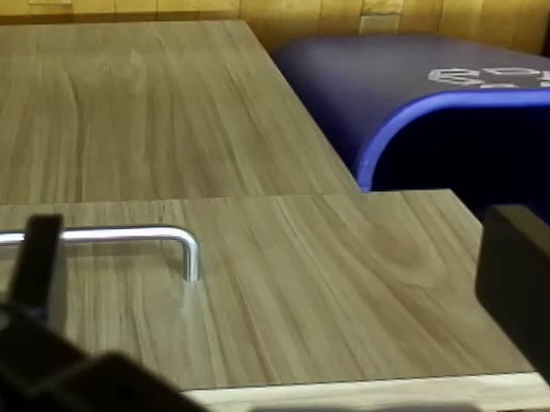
how far is it the point at 496,289 to the point at 244,205
(in inches) ~11.2 inches
what is distance of the point at 244,205 to the camera
(in inches) ~17.5 inches
Find the depth of the point at 496,287. (in inches) ~6.6 inches
